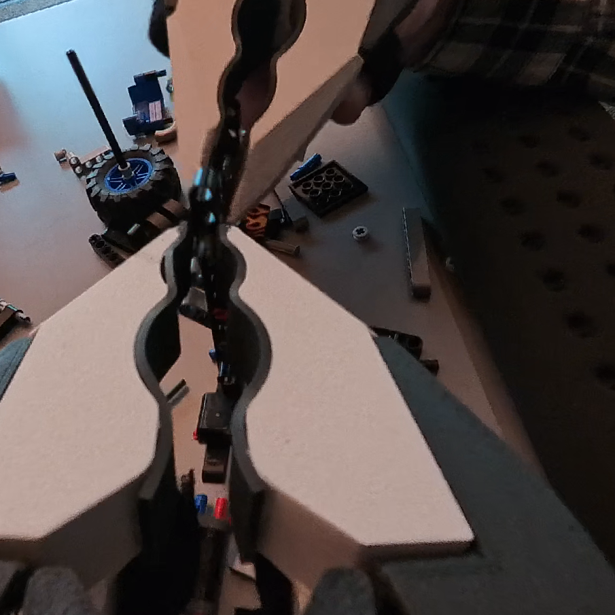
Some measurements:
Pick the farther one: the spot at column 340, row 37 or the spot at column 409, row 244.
The spot at column 409, row 244, by depth.

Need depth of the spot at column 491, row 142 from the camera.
It's roughly 0.291 meters from the lens.

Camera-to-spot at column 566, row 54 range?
Roughly 0.300 meters from the viewpoint.

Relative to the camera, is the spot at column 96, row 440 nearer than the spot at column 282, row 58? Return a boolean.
true

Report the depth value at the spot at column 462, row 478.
Roughly 0.077 meters.

